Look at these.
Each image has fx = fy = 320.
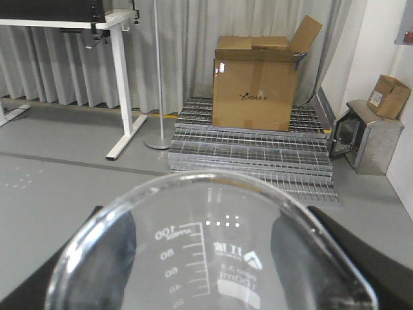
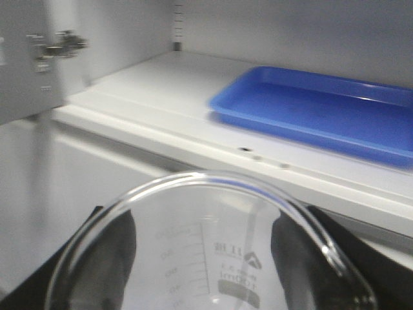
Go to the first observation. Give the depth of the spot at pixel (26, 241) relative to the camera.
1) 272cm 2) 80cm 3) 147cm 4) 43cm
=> 3
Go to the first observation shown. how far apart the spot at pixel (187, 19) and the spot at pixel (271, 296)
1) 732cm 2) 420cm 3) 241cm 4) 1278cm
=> 3
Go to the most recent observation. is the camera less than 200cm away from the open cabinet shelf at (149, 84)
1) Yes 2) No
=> 1
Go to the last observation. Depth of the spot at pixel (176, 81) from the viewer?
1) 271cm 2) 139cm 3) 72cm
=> 3
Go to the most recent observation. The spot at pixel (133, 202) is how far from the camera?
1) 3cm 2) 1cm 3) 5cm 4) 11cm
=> 4
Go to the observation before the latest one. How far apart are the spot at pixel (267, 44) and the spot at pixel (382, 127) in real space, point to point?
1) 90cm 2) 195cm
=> 1
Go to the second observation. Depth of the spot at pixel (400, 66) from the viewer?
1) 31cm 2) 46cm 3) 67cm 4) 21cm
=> 3
